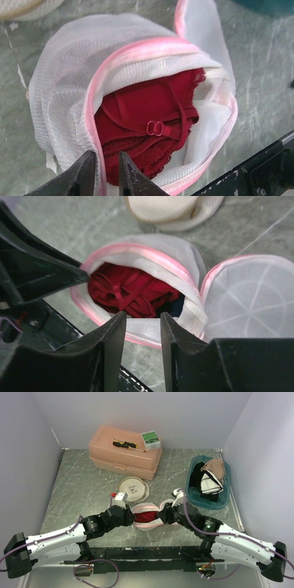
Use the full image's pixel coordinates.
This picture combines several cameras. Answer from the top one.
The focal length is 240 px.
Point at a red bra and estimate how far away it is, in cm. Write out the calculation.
Position in the image: (142, 120)
Opposite edges: (146, 81), (163, 167)
Size in the image = √((163 - 146)² + (167 - 81)²) = 88 px
Real size ≈ 6.9 cm
Depth = focal length · real size / size in the image = 240 · 6.9 / 88 = 18.8 cm
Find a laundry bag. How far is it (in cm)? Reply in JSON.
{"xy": [65, 76], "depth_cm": 17.0}
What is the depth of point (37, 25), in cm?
24.4
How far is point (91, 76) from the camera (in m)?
0.17
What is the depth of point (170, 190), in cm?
17.1
